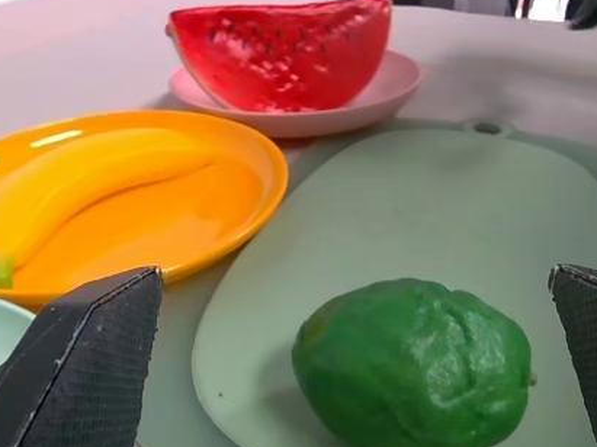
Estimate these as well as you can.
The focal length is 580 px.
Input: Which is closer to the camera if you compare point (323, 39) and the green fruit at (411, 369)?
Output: The green fruit at (411, 369).
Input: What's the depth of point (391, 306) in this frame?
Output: 16.5 cm.
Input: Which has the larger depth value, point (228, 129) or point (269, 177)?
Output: Point (228, 129).
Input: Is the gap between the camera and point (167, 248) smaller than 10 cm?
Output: No.
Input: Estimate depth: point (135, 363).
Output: 8.9 cm.
